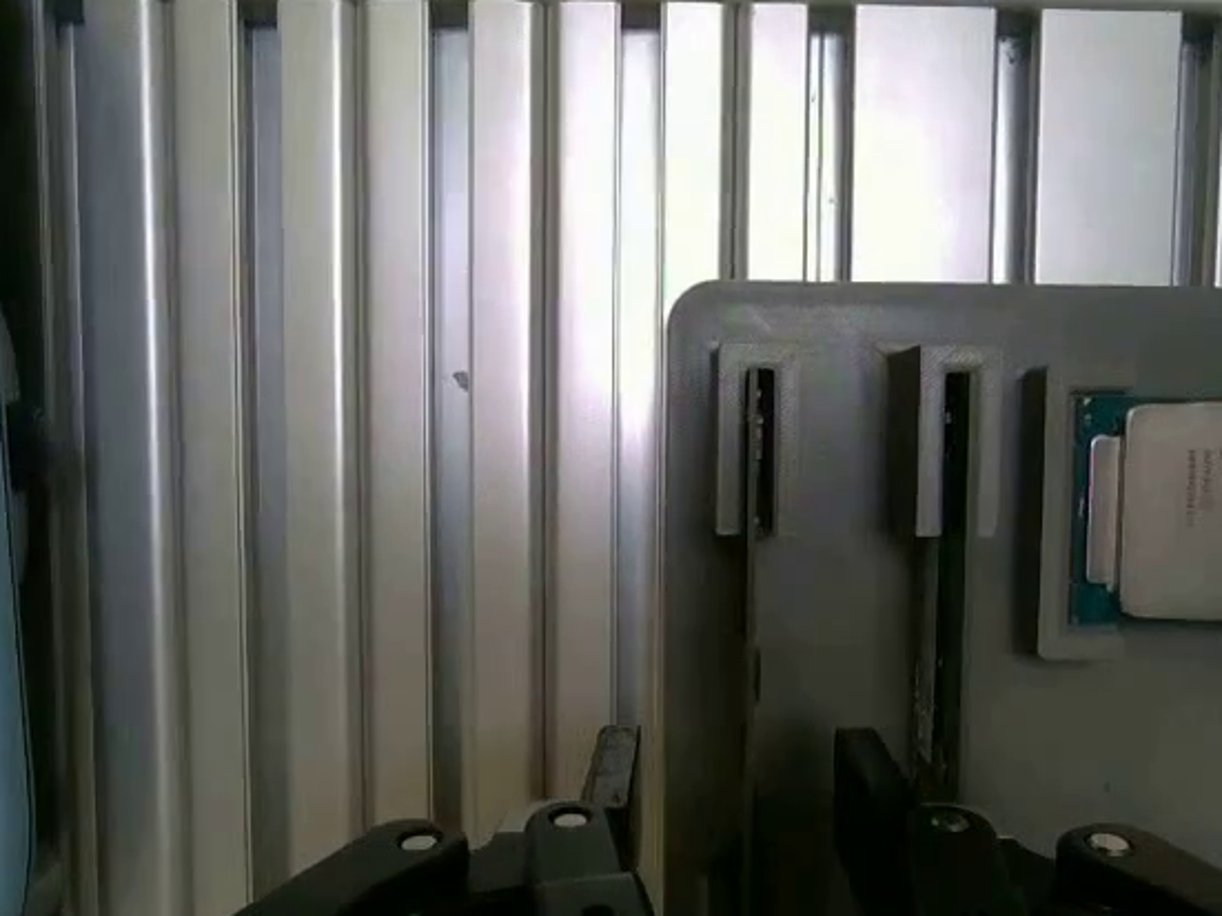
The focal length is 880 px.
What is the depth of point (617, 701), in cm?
19.1
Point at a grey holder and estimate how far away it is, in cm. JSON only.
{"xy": [850, 322], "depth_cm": 17.8}
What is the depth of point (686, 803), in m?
0.185
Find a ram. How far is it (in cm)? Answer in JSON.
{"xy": [752, 699], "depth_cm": 17.9}
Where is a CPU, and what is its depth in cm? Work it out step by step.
Pixel: (1216, 504)
Opposite edges: (1207, 620), (1209, 403)
Apparent size = sqrt((1209 - 1207)^2 + (620 - 403)^2) = 217 px
Real size ≈ 4.2 cm
Depth = focal length * real size / apparent size = 880 * 4.2 / 217 = 17.0 cm
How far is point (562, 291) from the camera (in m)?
0.187
